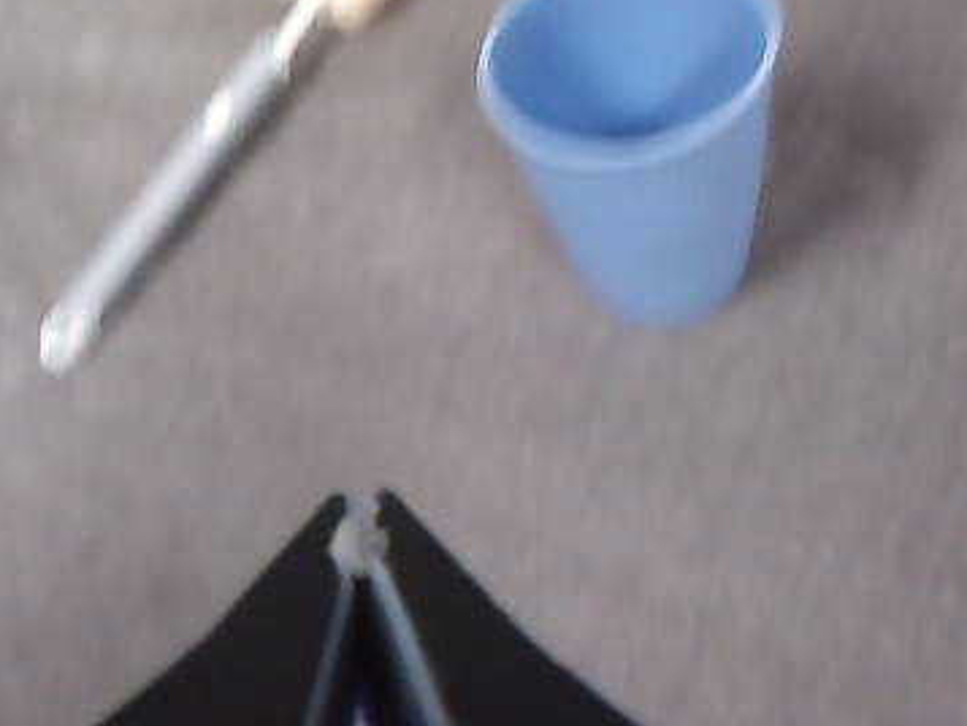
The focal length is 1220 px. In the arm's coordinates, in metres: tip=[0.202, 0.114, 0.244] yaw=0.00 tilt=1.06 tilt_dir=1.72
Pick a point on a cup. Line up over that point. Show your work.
Cup: pixel (627, 63)
Spot straight below the gripper: below the picture
Error right in the picture ≈ 0.046 m
Error up in the picture ≈ 0.228 m
Picture right, in the arm's axes = (cos(yaw), sin(yaw)) = (cos(0.00), sin(0.00)) = (1.000, 0.000)
Picture up, in the arm's axes = (-sin(yaw), cos(yaw)) = (0.000, 1.000)
Move = error right × picture right + error up × picture up = 0.046 × (1.000, 0.000) + 0.228 × (0.000, 1.000) = (0.046, 0.228) m
Goal = tip + move = (0.202, 0.114) + (0.046, 0.228) = (0.248, 0.342) m
Length of the move = √(0.046² + 0.228²) = 0.233 m
Lined up before the move (within 0.02 m)? 0.233 ≥ 0.02, so no
